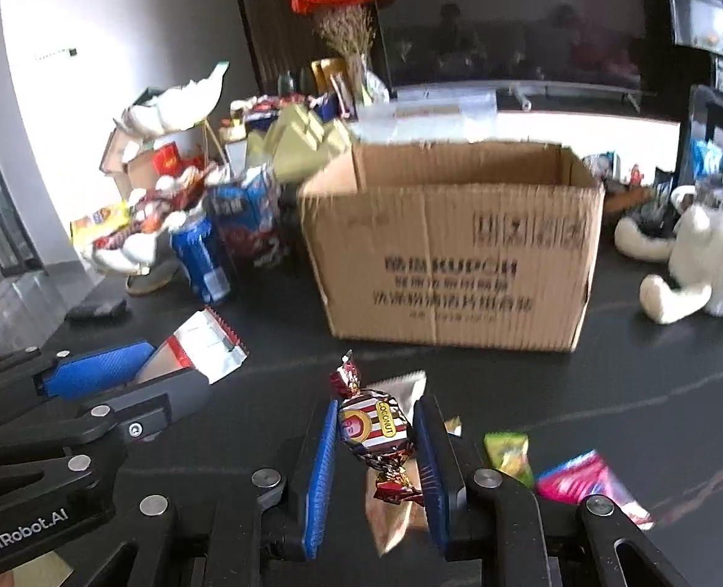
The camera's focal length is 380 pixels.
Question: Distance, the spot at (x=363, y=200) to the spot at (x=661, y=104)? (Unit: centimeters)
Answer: About 170.2 centimeters apart.

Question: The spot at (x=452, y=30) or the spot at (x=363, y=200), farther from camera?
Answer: The farther one is the spot at (x=452, y=30).

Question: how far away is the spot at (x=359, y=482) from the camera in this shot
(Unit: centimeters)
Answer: Somewhere near 25.1 centimeters.

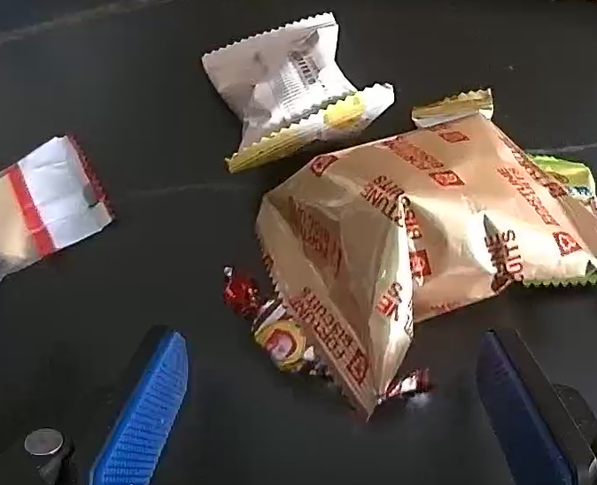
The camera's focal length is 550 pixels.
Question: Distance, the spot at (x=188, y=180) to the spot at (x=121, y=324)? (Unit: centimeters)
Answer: About 5.1 centimeters apart.

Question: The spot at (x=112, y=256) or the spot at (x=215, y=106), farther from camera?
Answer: The farther one is the spot at (x=215, y=106).

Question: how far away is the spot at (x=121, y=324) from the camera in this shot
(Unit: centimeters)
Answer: Somewhere near 15.0 centimeters.

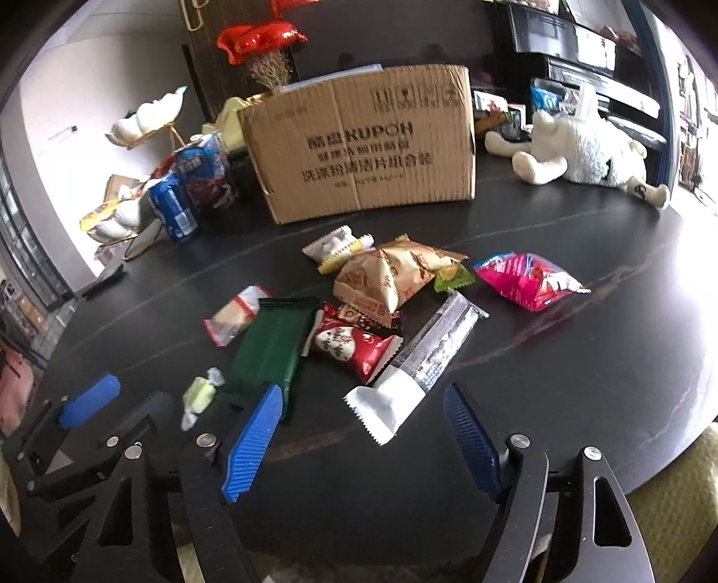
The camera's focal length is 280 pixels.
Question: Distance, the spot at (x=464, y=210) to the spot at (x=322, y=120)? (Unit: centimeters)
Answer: About 17.3 centimeters apart.

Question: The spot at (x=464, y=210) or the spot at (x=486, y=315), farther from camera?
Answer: The farther one is the spot at (x=464, y=210).

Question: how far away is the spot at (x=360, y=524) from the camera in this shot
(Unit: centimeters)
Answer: Somewhere near 10.7 centimeters.

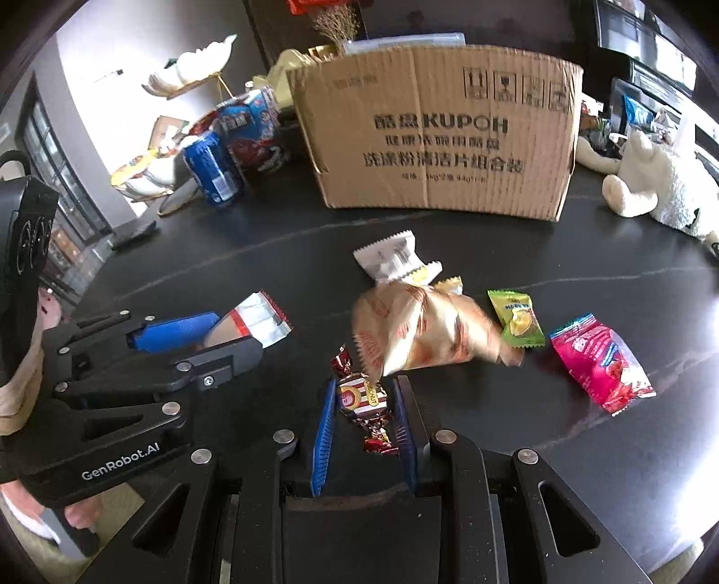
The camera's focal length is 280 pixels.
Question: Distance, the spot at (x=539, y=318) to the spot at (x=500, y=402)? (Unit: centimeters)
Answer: About 6.8 centimeters apart.

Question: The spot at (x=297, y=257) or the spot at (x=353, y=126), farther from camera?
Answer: The farther one is the spot at (x=297, y=257).

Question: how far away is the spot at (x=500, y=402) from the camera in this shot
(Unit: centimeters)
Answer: Somewhere near 13.9 centimeters.

